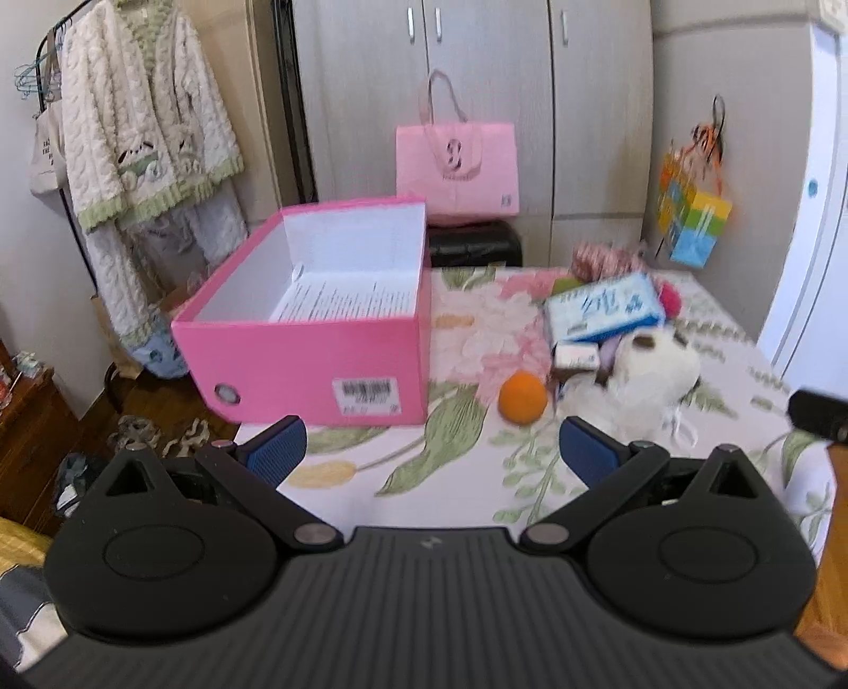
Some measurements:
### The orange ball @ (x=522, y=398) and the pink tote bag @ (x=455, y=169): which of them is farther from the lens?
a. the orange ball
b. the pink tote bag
b.

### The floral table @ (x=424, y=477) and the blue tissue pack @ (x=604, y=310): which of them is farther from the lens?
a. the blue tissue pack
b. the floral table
a.

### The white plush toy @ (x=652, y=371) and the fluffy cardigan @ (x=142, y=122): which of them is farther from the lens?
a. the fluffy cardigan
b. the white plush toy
a.

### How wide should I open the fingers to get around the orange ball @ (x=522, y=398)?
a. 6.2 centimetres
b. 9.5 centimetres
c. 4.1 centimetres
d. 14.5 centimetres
c.

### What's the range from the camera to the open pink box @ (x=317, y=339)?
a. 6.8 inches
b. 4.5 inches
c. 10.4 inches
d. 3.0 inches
c.

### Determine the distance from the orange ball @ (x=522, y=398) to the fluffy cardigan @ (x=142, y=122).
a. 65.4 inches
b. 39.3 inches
b.

